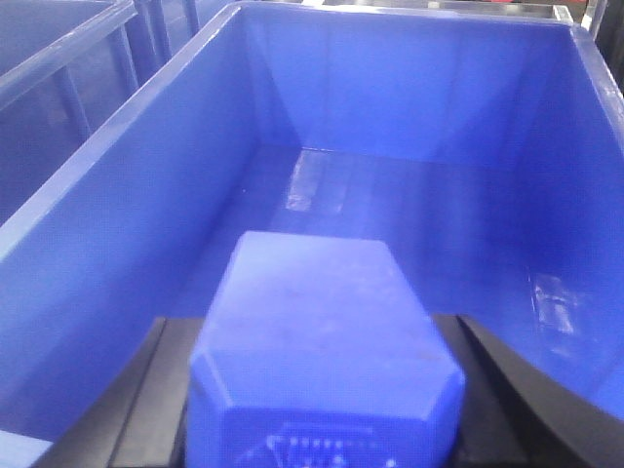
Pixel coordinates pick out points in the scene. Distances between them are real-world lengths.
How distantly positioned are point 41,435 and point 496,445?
0.29 metres

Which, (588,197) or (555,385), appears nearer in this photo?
(555,385)

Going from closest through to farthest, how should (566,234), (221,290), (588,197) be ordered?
1. (221,290)
2. (588,197)
3. (566,234)

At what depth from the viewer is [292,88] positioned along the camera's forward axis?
55.5cm

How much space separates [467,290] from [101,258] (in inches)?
11.81

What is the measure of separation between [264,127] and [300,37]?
11.8 centimetres

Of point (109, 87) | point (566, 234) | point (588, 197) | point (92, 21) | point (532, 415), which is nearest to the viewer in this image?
point (532, 415)

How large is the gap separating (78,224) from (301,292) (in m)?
0.25

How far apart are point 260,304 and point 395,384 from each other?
1.15 inches

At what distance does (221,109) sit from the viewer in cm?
48.5

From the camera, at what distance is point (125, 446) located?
0.226ft

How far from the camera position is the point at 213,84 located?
462 millimetres

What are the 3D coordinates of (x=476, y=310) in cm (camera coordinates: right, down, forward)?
(14.1, 7.9, 41.4)

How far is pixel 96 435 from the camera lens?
70 millimetres

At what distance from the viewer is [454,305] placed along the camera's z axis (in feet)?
1.37

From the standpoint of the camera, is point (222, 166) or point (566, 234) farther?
point (222, 166)

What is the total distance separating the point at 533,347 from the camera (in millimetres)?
385

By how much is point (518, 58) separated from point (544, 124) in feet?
0.24

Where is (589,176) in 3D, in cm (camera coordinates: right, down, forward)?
(20.1, -3.0, 35.1)

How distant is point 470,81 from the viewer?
506 mm

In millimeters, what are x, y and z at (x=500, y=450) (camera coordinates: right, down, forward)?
(28, 35, 72)

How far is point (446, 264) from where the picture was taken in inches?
17.81

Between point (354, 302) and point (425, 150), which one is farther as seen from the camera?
point (425, 150)
